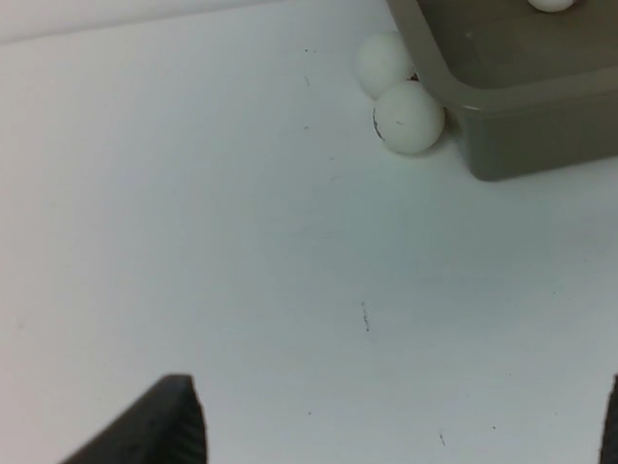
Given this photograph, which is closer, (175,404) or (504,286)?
(175,404)

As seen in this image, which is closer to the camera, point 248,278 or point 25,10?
point 248,278

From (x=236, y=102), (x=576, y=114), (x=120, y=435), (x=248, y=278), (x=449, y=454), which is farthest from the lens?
(x=236, y=102)

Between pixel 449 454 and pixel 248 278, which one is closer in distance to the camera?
pixel 449 454

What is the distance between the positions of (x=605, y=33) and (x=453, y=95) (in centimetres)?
20.3

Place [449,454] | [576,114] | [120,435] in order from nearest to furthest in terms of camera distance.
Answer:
[120,435] < [449,454] < [576,114]

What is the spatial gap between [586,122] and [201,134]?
0.215 metres

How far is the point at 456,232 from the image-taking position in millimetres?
448

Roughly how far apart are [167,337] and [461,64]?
0.793 ft

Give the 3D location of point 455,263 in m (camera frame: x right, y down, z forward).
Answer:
(0.074, 0.016, 0.436)

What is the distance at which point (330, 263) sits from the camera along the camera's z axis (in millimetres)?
441

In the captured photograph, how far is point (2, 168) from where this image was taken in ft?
1.633

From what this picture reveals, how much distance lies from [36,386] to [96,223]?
0.095m

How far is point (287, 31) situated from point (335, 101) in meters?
0.073

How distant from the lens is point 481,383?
39.4 centimetres

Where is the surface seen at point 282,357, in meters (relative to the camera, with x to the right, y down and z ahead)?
(-0.012, 0.059, 0.410)

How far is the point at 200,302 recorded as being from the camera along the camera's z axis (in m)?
0.432

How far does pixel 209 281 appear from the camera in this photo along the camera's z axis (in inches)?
17.33

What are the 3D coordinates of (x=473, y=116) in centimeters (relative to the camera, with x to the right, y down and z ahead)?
(7.3, -5.1, 38.0)

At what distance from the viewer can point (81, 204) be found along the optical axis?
1.567ft

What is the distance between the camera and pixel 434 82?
15.30 inches

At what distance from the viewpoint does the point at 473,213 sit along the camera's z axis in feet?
1.493

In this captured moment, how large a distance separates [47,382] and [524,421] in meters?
0.217
